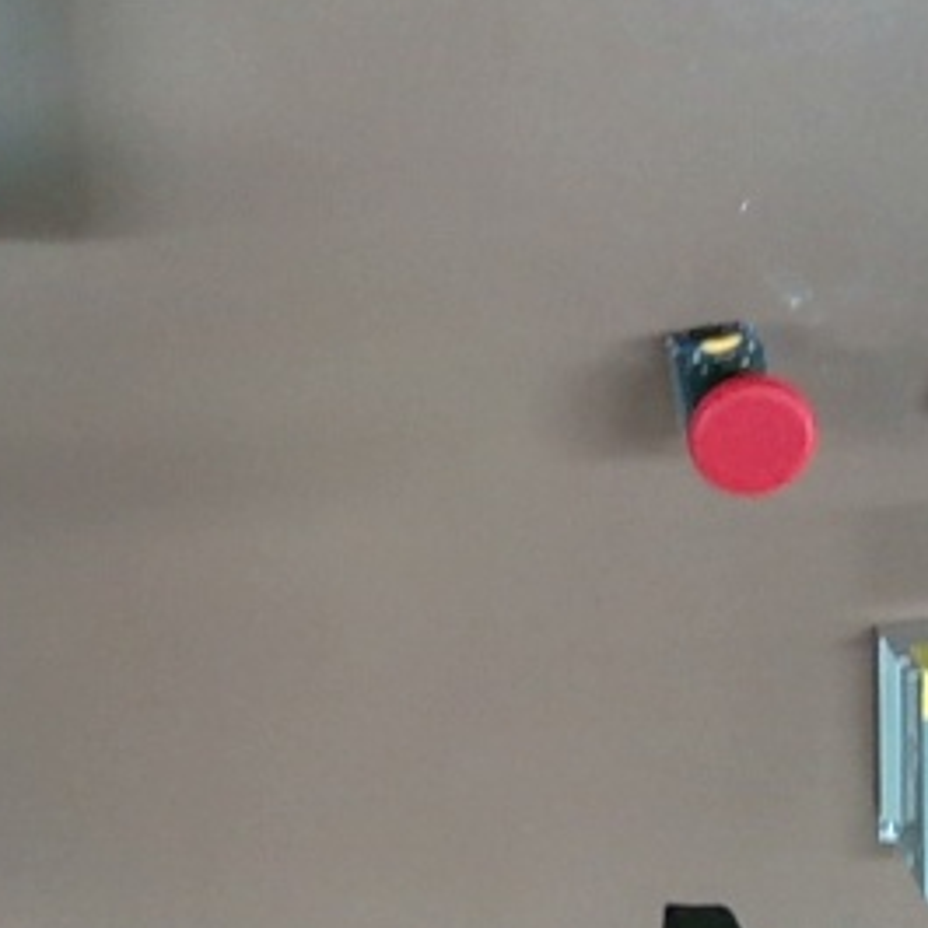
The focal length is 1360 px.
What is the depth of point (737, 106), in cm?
45.7
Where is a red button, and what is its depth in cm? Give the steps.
Position in the image: (751, 432)
Edges: (688, 434), (814, 434)
Size in pixels = 814 - 688 = 126 px
Real size ≈ 3.8 cm
Distance from the camera = focal length * real size / size in pixels = 1360 * 3.8 / 126 = 41.0 cm
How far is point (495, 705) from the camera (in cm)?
53.6
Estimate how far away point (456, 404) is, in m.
0.50
